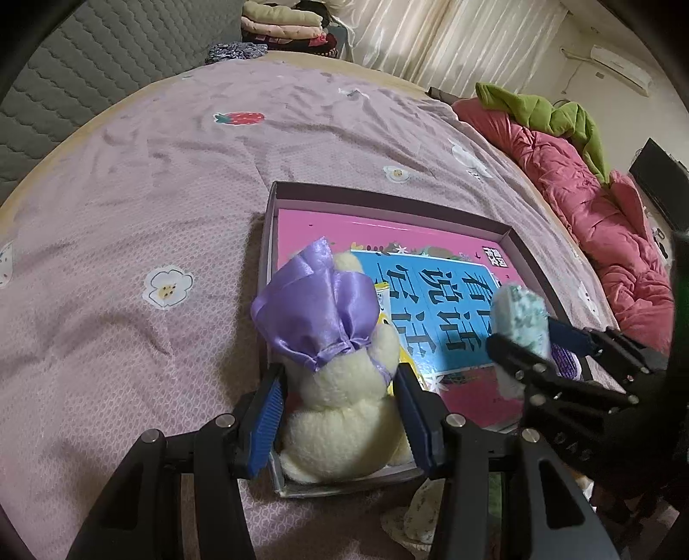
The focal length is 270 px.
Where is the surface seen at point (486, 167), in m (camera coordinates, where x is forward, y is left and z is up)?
(0.478, -0.328, 0.303)

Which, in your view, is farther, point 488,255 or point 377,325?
point 488,255

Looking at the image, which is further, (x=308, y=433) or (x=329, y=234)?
(x=329, y=234)

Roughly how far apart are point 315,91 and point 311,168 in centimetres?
32.2

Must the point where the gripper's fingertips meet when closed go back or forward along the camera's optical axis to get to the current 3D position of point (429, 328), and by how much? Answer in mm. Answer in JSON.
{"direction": "forward", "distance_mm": 61}

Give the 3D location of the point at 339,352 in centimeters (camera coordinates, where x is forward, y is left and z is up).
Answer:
(9.6, 0.1, -1.9)

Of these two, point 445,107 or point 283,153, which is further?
point 445,107

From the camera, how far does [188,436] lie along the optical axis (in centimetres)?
6.7

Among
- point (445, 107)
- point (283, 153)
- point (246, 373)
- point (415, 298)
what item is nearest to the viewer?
point (246, 373)

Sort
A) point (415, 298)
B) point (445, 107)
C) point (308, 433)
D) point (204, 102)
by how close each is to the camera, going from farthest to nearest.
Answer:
1. point (445, 107)
2. point (204, 102)
3. point (415, 298)
4. point (308, 433)

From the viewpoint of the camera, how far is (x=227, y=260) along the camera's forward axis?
177 mm

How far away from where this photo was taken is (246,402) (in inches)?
3.29

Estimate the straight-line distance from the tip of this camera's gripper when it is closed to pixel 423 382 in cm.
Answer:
6.7

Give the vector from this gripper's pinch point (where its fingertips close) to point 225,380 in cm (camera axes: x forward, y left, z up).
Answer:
(0.5, 6.6, -1.0)

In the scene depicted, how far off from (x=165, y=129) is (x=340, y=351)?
37.6 centimetres

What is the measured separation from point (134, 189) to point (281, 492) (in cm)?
27.0

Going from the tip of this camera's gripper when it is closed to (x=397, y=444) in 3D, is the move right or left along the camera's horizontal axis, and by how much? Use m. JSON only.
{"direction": "right", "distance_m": 0.024}

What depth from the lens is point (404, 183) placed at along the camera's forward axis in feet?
0.99

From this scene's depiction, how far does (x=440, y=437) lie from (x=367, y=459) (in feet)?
0.12

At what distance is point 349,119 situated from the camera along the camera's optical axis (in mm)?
368

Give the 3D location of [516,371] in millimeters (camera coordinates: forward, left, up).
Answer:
(122, -98, -39)

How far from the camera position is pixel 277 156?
0.27 metres

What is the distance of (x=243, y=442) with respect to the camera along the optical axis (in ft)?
0.22

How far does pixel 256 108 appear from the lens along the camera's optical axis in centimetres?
32.3

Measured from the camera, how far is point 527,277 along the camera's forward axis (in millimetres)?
266

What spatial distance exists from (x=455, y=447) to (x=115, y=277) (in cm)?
20.9

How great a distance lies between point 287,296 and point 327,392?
0.131ft
